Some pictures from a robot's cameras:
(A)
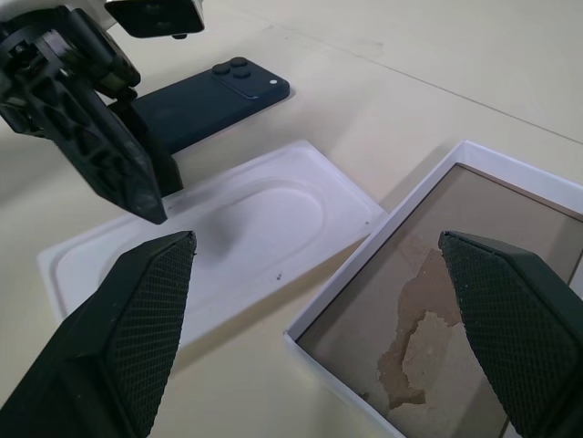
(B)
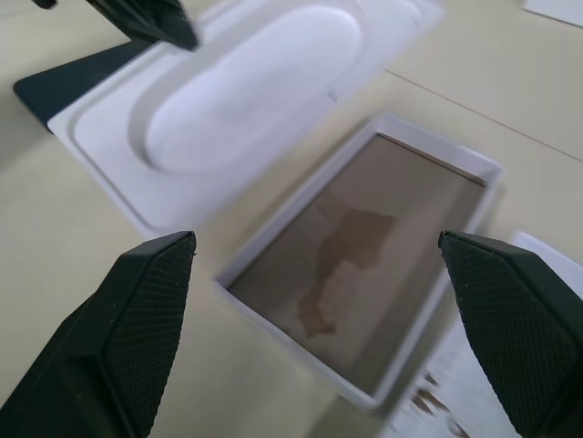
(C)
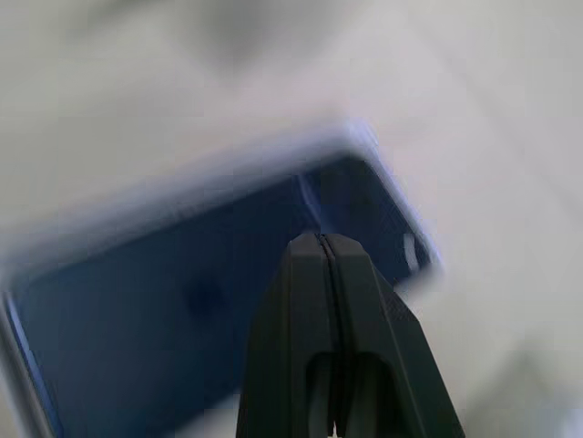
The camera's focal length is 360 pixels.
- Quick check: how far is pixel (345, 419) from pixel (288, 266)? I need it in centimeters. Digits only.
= 2.9
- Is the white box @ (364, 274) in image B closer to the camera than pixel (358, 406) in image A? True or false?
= false
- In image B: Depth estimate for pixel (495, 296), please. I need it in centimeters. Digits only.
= 7.6
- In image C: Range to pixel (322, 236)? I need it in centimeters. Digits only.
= 8.7
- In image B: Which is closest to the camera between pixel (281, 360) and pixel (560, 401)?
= pixel (560, 401)
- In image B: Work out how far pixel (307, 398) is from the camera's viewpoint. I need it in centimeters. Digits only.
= 15.1
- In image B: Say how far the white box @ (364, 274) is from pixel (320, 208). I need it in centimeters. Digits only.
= 4.6
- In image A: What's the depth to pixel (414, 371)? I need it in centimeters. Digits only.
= 14.5
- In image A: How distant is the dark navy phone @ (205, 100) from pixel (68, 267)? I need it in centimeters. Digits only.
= 16.6
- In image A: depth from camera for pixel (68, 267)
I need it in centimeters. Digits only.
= 18.0
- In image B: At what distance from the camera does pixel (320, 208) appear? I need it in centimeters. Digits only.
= 20.7
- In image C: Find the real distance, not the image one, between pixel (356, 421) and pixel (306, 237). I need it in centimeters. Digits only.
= 3.9
